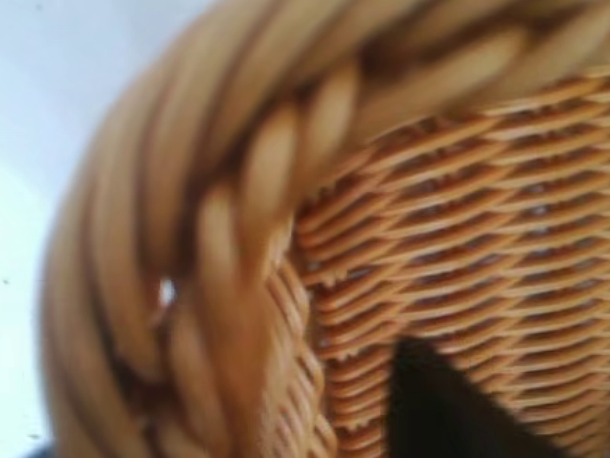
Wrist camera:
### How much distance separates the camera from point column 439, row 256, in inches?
5.9 in.

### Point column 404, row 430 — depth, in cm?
10.9 cm.

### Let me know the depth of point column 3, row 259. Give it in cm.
15.1 cm.

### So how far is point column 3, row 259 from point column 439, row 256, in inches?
3.6 in.

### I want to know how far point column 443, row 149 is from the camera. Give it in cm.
14.1 cm.

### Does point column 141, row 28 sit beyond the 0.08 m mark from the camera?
Yes.

